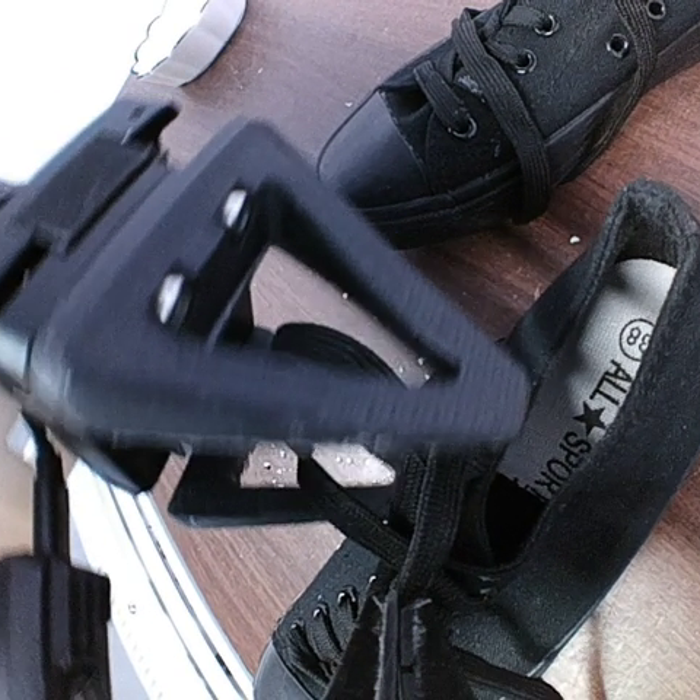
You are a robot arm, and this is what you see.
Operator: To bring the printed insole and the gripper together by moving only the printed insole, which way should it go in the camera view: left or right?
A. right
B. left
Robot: B. left
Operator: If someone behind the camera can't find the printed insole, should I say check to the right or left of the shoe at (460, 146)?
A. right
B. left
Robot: A. right
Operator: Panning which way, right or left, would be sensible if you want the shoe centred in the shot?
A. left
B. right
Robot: B. right
